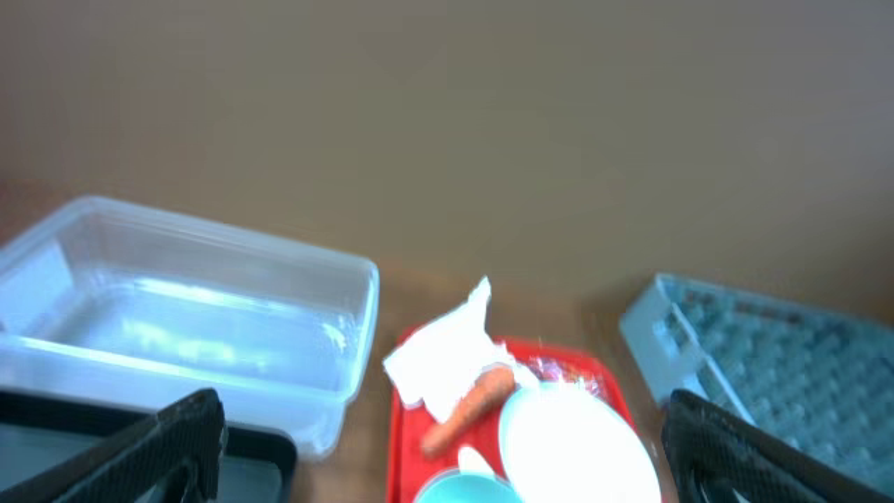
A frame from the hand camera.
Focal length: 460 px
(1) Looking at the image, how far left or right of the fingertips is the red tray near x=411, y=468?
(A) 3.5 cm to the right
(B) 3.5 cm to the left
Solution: (B)
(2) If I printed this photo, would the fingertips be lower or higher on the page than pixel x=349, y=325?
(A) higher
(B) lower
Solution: (B)
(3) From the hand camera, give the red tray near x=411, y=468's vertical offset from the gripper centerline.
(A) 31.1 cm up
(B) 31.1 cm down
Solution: (B)
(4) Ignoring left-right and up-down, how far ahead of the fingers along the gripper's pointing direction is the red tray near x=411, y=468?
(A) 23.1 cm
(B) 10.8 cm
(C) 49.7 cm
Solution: (A)
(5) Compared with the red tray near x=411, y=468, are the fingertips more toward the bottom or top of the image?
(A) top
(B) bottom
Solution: (A)
